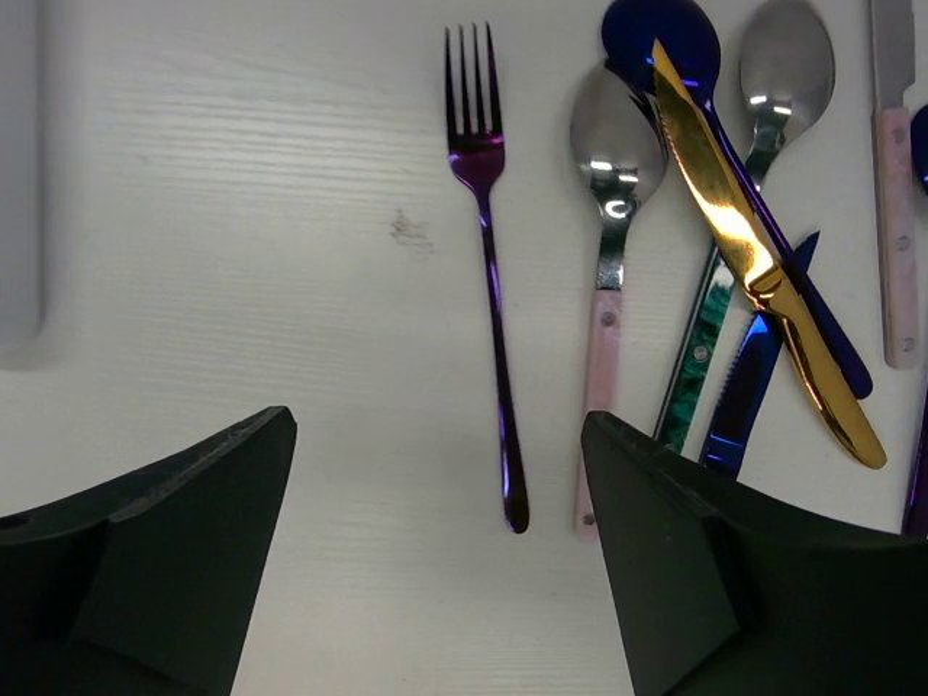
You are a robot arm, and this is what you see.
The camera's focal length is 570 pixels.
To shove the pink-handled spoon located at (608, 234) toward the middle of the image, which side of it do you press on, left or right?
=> Right
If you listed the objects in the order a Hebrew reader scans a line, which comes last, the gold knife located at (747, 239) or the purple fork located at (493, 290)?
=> The purple fork
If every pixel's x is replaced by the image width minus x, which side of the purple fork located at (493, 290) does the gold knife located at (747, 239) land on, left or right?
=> Left
